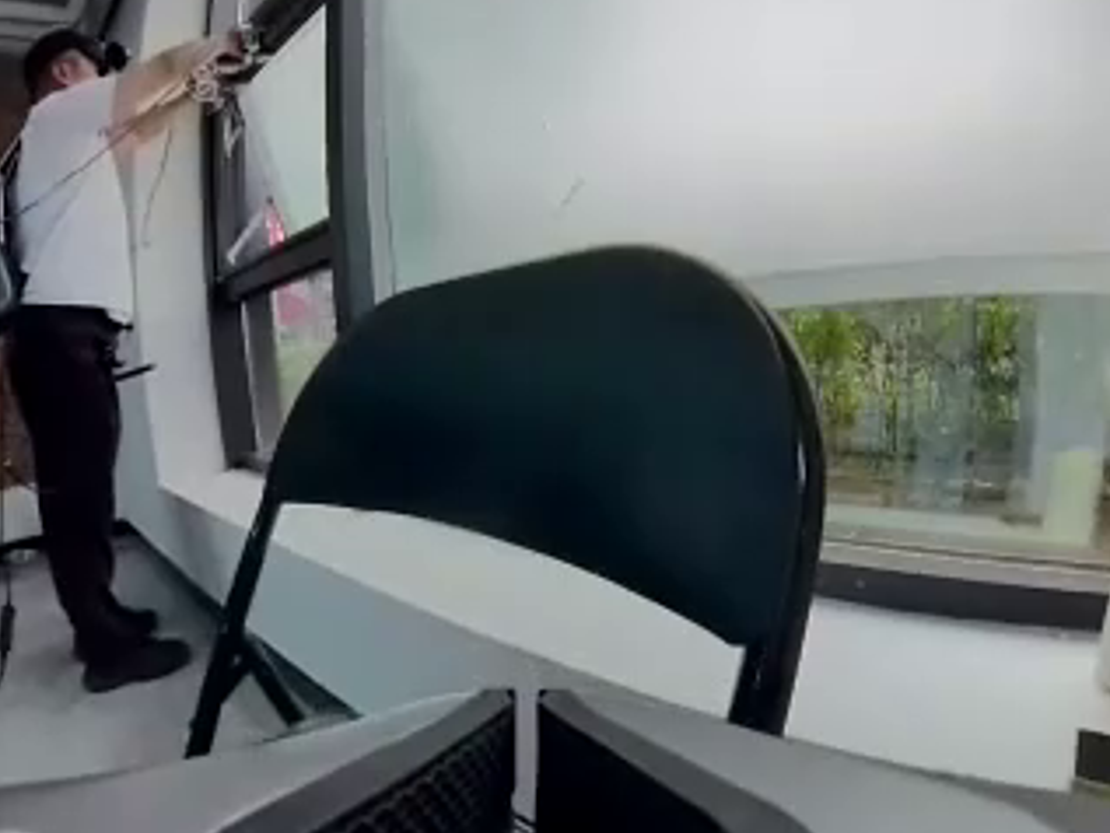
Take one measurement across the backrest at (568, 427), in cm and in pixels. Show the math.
Real size ≈ 16.4 cm
Edge pixels: (536, 549), (617, 249)
Size in the image = sqrt((617 - 536)^2 + (549 - 249)^2) = 311 px
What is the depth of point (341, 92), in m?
1.02
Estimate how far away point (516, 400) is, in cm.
29.6
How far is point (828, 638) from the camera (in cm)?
52.3
